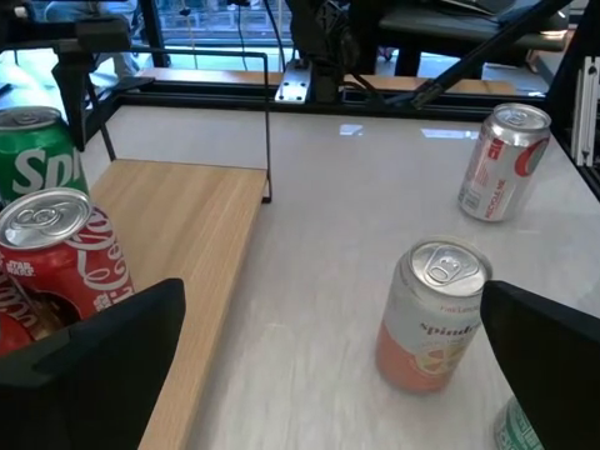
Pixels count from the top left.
Pixel 105,401 and pixel 33,150 differ in depth, and the closer of them is pixel 105,401.
Along the camera's viewing axis, pixel 590,144 is 0.581 m out.
Pixel 191,210 lies at roughly 0.425 m from the camera.
Pixel 204,348 has a depth from the camera of 0.307 m.
As the crow flies, pixel 204,348 to pixel 191,210 is 0.166 m.
In camera coordinates, pixel 16,174 has a depth of 0.288 m.
The distance separating pixel 374,264 and pixel 33,150 is roughly 0.328 m.
Pixel 374,264 appears at a camera distance of 0.437 m.
